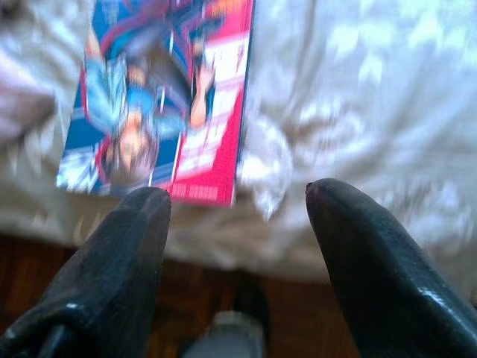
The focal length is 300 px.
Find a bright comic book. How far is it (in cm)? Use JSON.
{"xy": [156, 117], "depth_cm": 27.5}
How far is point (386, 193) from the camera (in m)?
0.28
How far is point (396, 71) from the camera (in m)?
0.29
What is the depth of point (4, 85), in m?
0.28
